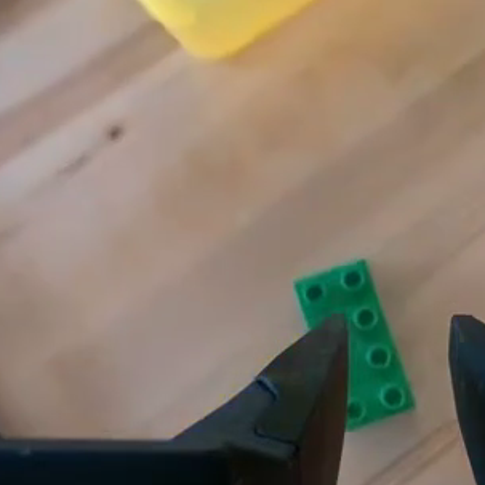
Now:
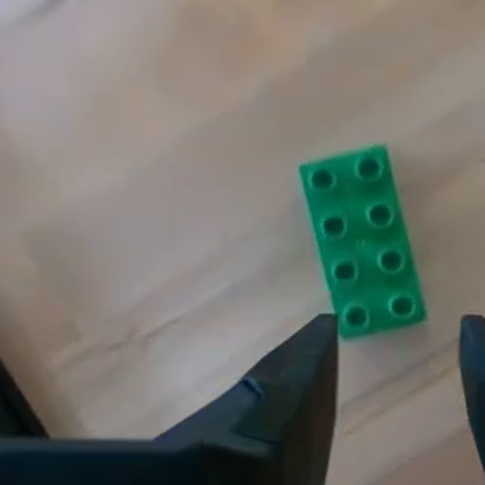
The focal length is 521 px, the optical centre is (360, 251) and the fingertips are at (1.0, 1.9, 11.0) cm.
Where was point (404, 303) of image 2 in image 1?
[393, 394]
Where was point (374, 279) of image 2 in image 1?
[366, 374]
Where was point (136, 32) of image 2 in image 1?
[150, 182]
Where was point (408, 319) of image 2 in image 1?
[399, 408]
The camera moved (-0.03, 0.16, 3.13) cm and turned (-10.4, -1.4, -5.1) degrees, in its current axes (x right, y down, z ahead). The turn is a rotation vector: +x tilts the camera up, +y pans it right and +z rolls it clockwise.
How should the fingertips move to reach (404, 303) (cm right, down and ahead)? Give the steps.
In image 1: (393, 394)
Lens distortion: small
With the camera's turn undone = (393, 394) rotated by (10.4, 1.4, 5.1) degrees = (396, 299)
Shift in x = 396 - 404 = -8 px, too small to triangulate
Depth by eye ≈ 17.8 cm
Right of the camera = (x - centre x) * depth / focal length = (404 - 360) * 17.8 / 521 = 1.5 cm
Down from the camera = (y - centre y) * depth / focal length = (303 - 251) * 17.8 / 521 = 1.8 cm
From the fingertips = (right, down, depth) - fingertips = (1.5, 1.8, 17.8) - (1.0, 1.9, 11.0) = (0.5, -0.1, 6.8) cm
Would closing now pinch that exact spot? no
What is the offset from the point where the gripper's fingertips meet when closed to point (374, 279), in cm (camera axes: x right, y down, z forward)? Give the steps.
In image 1: (366, 374)
Lens distortion: small
With the camera's turn undone = (366, 374) rotated by (10.4, 1.4, 5.1) degrees = (372, 278)
Shift in x = 372 - 374 = -2 px, too small to triangulate
Depth by eye ≈ 17.9 cm
Right of the camera = (x - centre x) * depth / focal length = (374 - 360) * 17.9 / 521 = 0.5 cm
Down from the camera = (y - centre y) * depth / focal length = (279 - 251) * 17.9 / 521 = 1.0 cm
From the fingertips = (right, down, depth) - fingertips = (0.5, 1.0, 17.9) - (1.0, 1.9, 11.0) = (-0.5, -0.9, 6.9) cm
Would closing now pinch that exact spot? no
